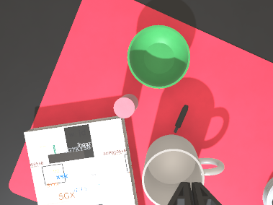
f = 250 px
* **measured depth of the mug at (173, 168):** 42 cm
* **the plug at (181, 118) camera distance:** 41 cm
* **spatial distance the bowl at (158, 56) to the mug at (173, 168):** 19 cm
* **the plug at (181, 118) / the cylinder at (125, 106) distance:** 10 cm
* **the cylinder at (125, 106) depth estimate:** 37 cm
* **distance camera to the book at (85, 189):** 42 cm
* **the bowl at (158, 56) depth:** 40 cm
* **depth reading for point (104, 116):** 43 cm
